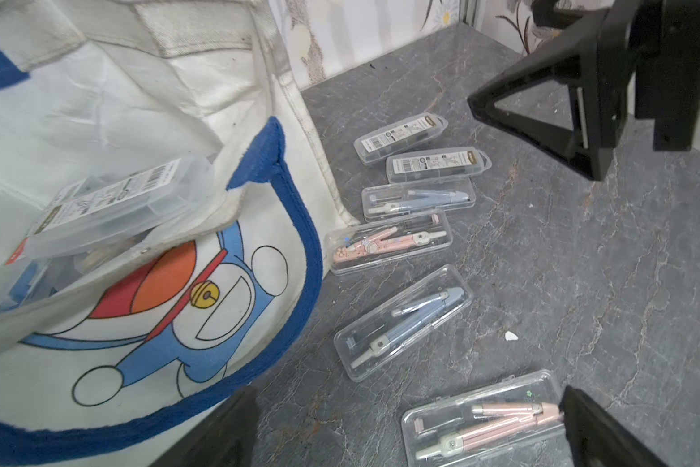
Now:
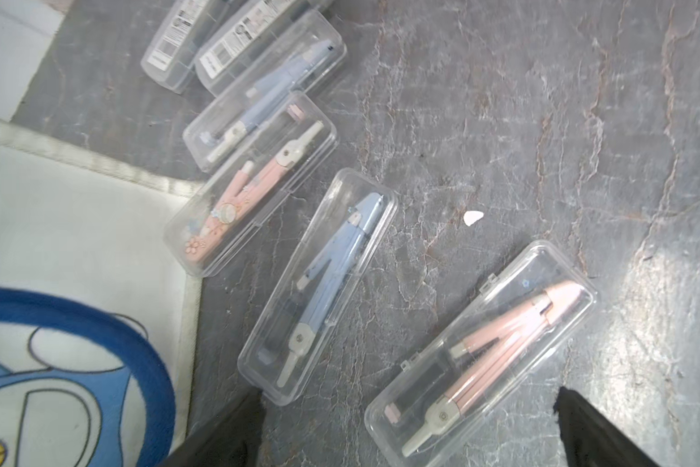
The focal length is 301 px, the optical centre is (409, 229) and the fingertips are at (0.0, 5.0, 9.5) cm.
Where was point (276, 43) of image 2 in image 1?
[438, 178]
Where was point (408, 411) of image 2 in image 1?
[428, 430]
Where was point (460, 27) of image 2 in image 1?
[540, 231]
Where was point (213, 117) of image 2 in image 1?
[383, 191]
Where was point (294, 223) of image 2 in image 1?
[401, 275]
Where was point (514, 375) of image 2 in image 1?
[505, 442]
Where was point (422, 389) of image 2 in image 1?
[443, 421]
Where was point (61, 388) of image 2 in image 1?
[250, 285]
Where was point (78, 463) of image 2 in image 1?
[227, 333]
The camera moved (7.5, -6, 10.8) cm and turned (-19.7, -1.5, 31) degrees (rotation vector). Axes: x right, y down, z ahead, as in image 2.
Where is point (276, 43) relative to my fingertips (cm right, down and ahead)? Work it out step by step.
Same point in image 1: (438, 178)
Lens distortion: small
Without the rotation = (438, 178) rotated by (19.7, 1.5, -31) degrees = (385, 54)
Disparity in x = 385 - 276 = 109 px
Pixels from centre = 385 - 409 = -24 px
Depth = (focal length * move right - pixels from centre * move ahead) / disparity = (301 * 7.5 - (-24) * 10.8) / 109 = (2257.5 - (-259.2)) / 109 = 2516.7 / 109 = 23.1 cm
Right of the camera ~ -10.2 cm
Down from the camera ~ -13.4 cm
From the fingertips = (right, down, depth) - fingertips = (-10.2, -13.4, 23.1) - (0.0, 5.0, 9.5) = (-10.2, -18.4, 13.6) cm
If I closed now, would that point be between the fingertips? no
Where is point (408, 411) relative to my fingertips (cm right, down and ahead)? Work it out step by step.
Same point in image 1: (428, 430)
Lens distortion: small
Without the rotation = (428, 430) rotated by (19.7, 1.5, -31) degrees = (495, 275)
Disparity in y = 275 - 411 = -136 px
Pixels from centre = 275 - 229 = 46 px
Depth = (focal length * move down - pixels from centre * move ahead) / disparity = (301 * (-6) - 46 * 10.8) / (-136) = (-1806 - 496.8) / (-136) = -2302.8 / (-136) = 16.9 cm
Right of the camera ~ -0.1 cm
Down from the camera ~ 9.5 cm
From the fingertips = (right, down, depth) - fingertips = (-0.1, 9.5, 16.9) - (0.0, 5.0, 9.5) = (-0.1, 4.5, 7.4) cm
If I closed now, would that point be between the fingertips? no
